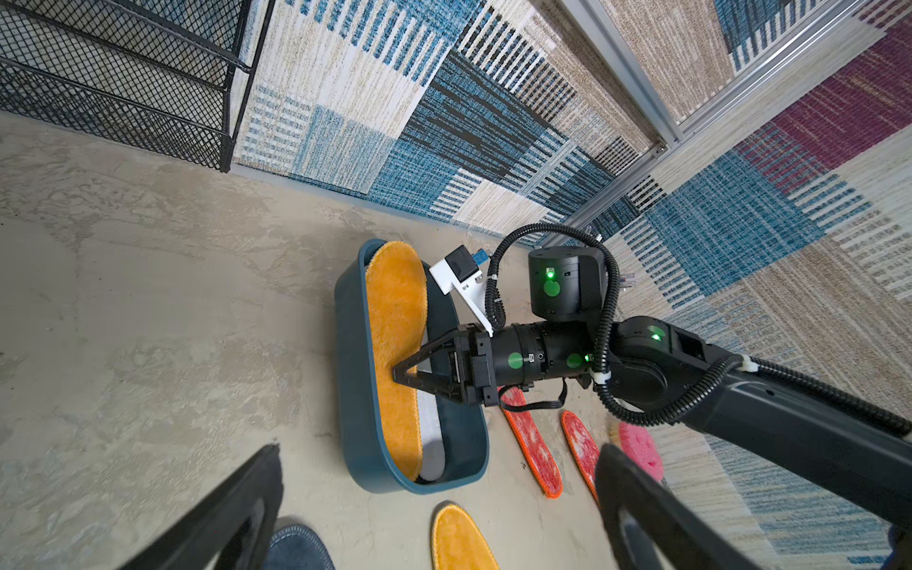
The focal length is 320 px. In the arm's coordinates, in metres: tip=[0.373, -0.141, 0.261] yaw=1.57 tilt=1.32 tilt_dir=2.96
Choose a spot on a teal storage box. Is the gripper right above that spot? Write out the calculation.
Teal storage box: at (375, 471)
Spot straight below the gripper: (249, 555)
Offset right in the image ≈ 0.065 m
Offset up in the image ≈ 0.050 m
Image right, in the arm's axes = (cos(yaw), sin(yaw)) = (cos(1.57), sin(1.57)) = (0.001, 1.000)
Image up, in the arm's axes = (-sin(yaw), cos(yaw)) = (-1.000, 0.001)
Move = offset right × image right + offset up × image up = 0.065 × (0.001, 1.000) + 0.050 × (-1.000, 0.001) = (-0.050, 0.065) m
Target = tip + move = (0.373, -0.141) + (-0.050, 0.065) = (0.323, -0.076) m
Distance to move = √((-0.050)² + 0.065²) = 0.082 m
Lined up (within 0.02 m)? 0.082 ≥ 0.02, so no
